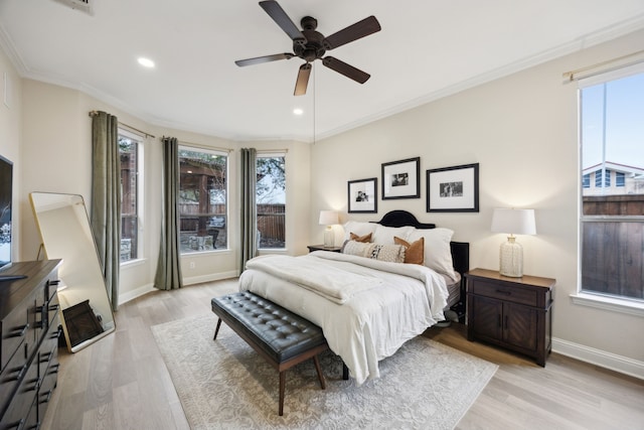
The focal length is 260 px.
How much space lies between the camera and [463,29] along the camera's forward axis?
2170mm

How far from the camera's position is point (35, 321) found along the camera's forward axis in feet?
4.92

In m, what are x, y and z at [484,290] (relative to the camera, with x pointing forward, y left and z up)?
(2.58, -1.61, -0.75)

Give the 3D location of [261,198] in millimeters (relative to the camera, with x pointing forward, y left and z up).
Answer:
(5402, 1260, 333)

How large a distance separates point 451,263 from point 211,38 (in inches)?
128

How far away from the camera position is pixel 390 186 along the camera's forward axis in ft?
12.9

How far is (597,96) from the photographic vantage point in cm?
237

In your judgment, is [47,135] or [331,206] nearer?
[47,135]

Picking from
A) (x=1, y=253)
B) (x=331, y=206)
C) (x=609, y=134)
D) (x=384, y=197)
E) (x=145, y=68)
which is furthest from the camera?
(x=331, y=206)

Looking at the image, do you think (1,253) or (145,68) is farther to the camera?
(145,68)

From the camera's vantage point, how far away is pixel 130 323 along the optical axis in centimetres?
312

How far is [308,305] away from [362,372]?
61 cm

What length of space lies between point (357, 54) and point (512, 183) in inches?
81.8

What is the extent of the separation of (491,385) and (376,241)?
1.94 m

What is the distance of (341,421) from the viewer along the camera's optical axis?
168 cm

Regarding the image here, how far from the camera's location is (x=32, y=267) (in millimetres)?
1881

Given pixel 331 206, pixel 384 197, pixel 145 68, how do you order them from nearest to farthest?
pixel 145 68, pixel 384 197, pixel 331 206

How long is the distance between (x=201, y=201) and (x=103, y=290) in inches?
87.1

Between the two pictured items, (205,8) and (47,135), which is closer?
(205,8)

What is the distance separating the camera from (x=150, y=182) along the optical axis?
428 centimetres

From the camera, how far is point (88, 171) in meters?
3.26

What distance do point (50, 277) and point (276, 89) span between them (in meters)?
2.78

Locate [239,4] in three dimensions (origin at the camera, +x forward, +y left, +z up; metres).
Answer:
(1.89, 0.59, 1.52)
